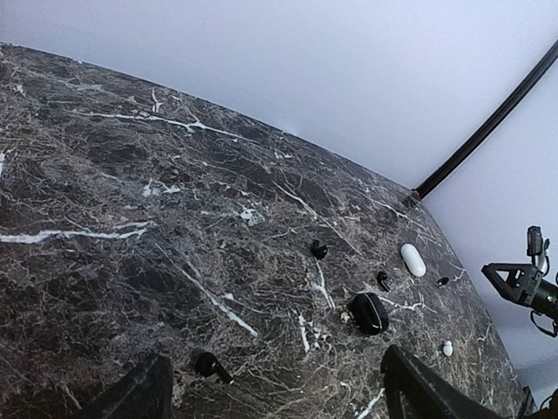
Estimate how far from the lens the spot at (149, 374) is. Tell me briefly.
That's 8.3 cm.
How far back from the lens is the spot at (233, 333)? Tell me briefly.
That's 22.9 cm.
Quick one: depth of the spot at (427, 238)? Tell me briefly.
Maybe 66.6 cm.
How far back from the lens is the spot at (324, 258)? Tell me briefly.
Roughly 36.8 cm from the viewpoint.
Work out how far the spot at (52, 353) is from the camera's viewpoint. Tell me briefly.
13.8 cm.
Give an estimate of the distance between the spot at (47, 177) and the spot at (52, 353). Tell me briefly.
Close to 15.3 cm.
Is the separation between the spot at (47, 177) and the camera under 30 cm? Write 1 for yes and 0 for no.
1
